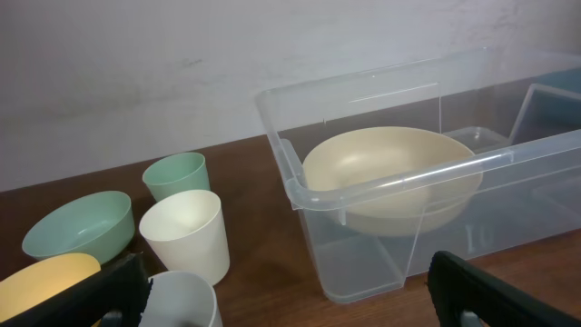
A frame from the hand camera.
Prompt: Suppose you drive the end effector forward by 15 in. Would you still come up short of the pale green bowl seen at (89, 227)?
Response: no

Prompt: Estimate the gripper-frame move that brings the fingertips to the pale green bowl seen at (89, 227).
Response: The gripper should go 11.3 in to the left, 7.6 in down and 10.4 in forward.

